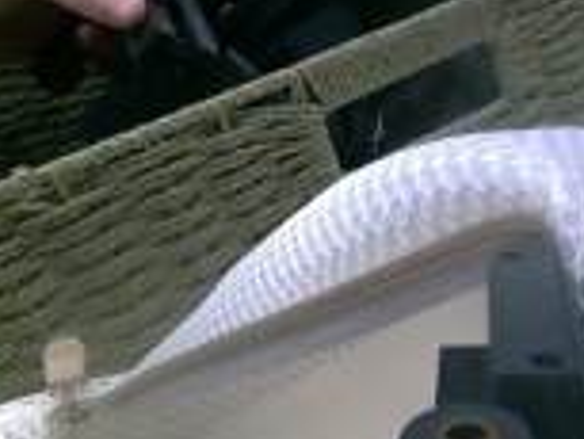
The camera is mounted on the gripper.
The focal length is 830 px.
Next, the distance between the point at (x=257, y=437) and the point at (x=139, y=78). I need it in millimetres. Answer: 282 mm.
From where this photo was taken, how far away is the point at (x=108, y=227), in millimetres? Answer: 298 mm.
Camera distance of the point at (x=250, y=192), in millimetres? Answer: 313 mm.
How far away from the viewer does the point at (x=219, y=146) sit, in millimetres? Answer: 302 mm.
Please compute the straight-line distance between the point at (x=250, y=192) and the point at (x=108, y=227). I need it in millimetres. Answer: 49 mm.
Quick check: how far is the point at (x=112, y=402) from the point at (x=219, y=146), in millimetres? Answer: 152 mm.
